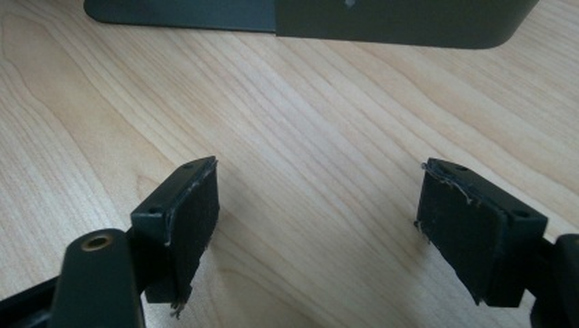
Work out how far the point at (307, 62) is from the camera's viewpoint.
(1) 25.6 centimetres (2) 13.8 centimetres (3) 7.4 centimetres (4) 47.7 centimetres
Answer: 2
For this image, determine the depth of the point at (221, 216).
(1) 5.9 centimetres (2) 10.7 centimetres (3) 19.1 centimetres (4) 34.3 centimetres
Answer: 2
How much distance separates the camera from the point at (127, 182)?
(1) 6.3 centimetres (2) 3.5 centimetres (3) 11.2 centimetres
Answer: 3
